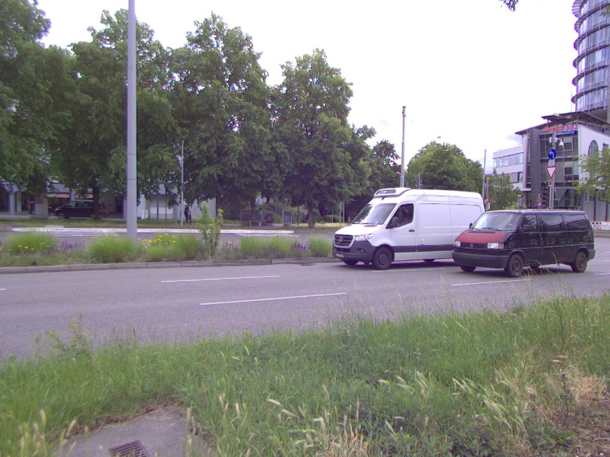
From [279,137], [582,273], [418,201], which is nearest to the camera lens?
[582,273]

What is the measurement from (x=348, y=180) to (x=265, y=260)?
22907mm

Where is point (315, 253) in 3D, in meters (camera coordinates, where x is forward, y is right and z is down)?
(16.24, 0.39, 0.90)

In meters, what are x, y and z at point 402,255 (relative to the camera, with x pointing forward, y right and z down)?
(14.00, 3.17, 0.86)

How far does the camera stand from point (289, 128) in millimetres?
33768

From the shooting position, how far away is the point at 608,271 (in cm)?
1282

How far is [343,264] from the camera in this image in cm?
1388

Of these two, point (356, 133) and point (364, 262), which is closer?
point (364, 262)

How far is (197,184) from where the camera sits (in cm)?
3244

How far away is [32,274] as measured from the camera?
1053 cm

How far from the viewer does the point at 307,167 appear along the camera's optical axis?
3472 centimetres

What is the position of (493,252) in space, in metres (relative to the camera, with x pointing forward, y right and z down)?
(12.52, 5.50, 0.65)

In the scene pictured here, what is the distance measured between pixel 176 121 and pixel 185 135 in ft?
5.85

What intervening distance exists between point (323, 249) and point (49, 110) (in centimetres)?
2272

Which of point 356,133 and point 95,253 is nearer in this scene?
point 95,253

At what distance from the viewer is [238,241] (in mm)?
14961

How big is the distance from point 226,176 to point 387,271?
22.3 metres

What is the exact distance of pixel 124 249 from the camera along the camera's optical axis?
43.3 feet

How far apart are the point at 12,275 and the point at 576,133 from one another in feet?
232

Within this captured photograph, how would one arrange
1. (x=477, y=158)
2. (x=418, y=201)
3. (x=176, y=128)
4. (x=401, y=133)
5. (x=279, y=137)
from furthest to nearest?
(x=477, y=158), (x=401, y=133), (x=279, y=137), (x=176, y=128), (x=418, y=201)

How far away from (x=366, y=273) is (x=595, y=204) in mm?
80913

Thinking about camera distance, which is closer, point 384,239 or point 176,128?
point 384,239

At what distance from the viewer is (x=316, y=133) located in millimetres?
31888
